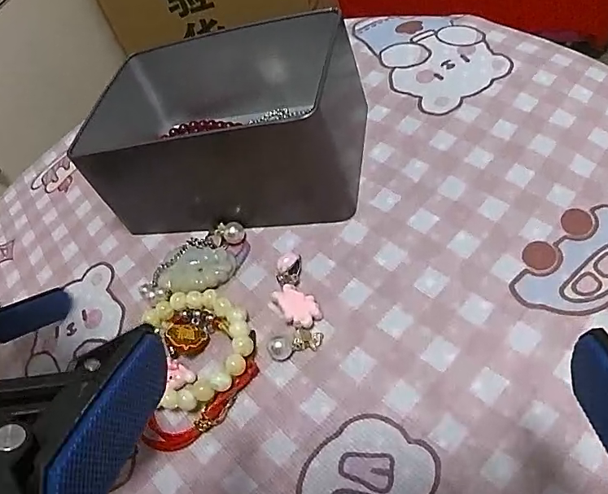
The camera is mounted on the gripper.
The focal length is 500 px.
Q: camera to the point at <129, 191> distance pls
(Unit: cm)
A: 26.1 cm
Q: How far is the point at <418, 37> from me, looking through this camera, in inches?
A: 12.5 in
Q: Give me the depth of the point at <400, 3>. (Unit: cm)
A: 120.9 cm
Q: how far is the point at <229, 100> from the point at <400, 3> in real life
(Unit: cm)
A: 108.8 cm
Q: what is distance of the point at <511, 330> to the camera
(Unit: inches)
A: 7.5 in
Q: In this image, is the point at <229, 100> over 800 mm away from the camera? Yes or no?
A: no
